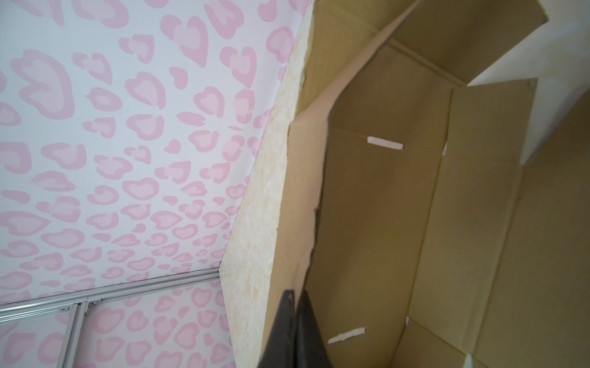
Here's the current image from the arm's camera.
1. Tell me the distance from the camera to the surface at (222,347).
(A) 46.0 cm (B) 69.3 cm (C) 30.5 cm (D) 20.2 cm
(B) 69.3 cm
2. Tell me the distance from the camera to the surface at (458,105).
(A) 38.3 cm (B) 16.9 cm (C) 25.4 cm (D) 11.2 cm
(B) 16.9 cm
3. Tell me the distance from the camera to the surface at (159,353).
(A) 115.5 cm (B) 400.6 cm (C) 215.1 cm (D) 62.0 cm
(D) 62.0 cm
4. Tell me the distance from the camera to the surface at (91,316).
(A) 29.9 cm (B) 42.9 cm (C) 61.5 cm
(C) 61.5 cm
